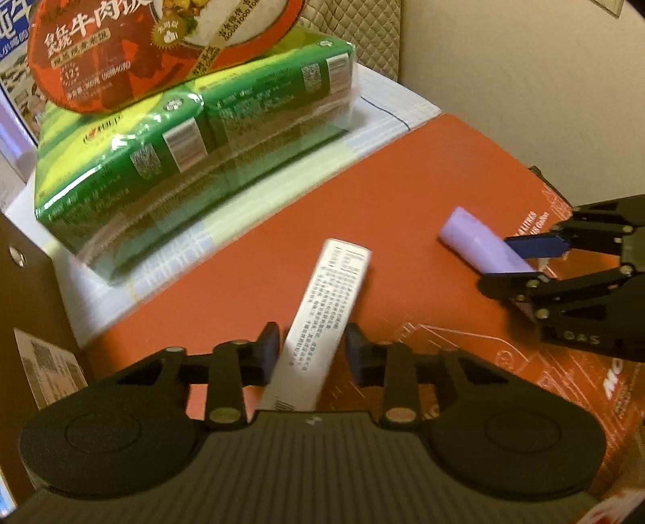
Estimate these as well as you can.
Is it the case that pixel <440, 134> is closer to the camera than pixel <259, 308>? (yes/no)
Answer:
no
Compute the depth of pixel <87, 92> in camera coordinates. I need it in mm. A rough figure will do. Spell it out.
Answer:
one hundred forty-two millimetres
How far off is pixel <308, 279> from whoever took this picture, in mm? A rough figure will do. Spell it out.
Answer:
two hundred eight millimetres
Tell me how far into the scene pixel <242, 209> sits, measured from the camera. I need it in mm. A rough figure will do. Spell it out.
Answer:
two hundred thirty-five millimetres
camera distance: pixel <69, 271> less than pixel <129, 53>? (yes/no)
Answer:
no
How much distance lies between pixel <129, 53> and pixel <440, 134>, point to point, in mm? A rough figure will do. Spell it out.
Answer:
two hundred ninety-eight millimetres
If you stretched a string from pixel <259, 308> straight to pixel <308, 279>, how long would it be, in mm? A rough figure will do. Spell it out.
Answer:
forty millimetres
